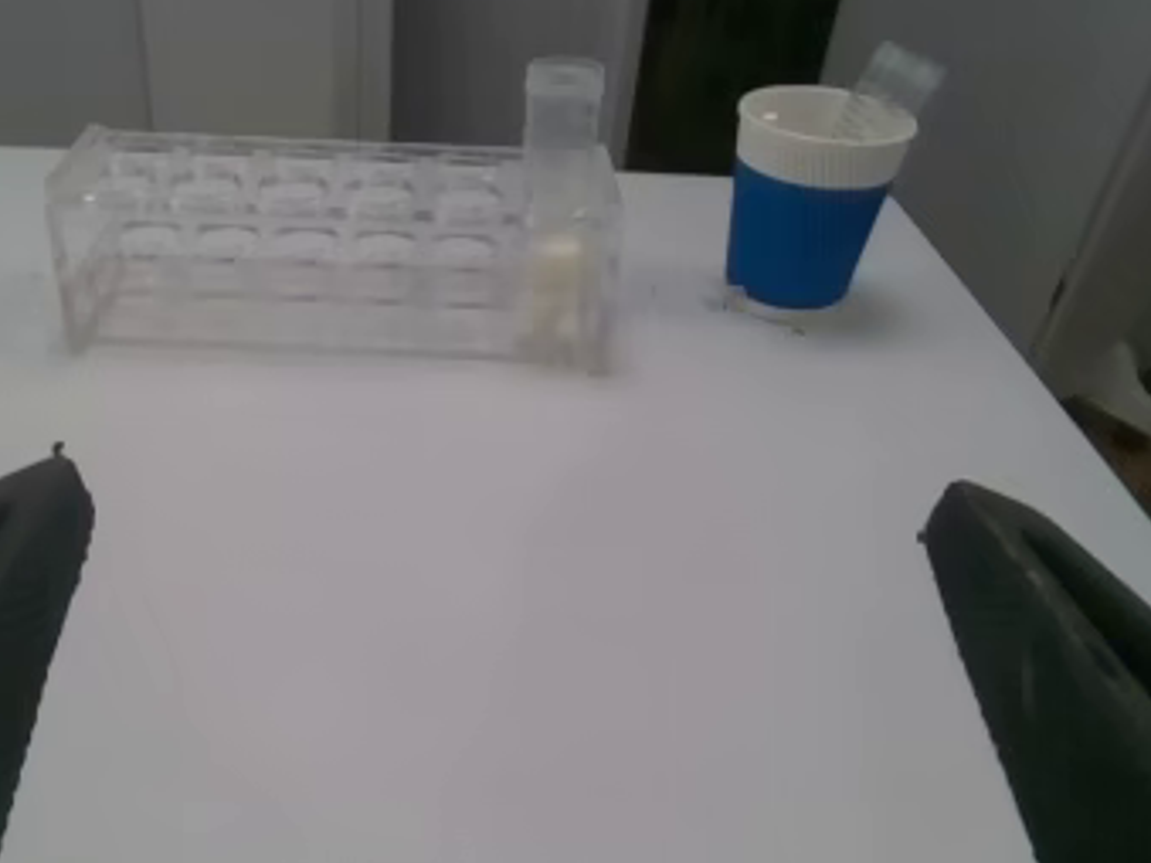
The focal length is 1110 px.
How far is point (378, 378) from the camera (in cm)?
47.1
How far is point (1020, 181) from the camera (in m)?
1.487
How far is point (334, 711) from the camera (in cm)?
33.0
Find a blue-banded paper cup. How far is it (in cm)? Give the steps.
Location: (813, 171)
Opposite edges: (809, 308), (831, 88)
Size in the image = √((831 - 809)² + (308 - 88)²) = 221 px
Physical size ≈ 10.3 cm
Distance = focal length · physical size / size in the image = 1110 · 10.3 / 221 = 51.7 cm
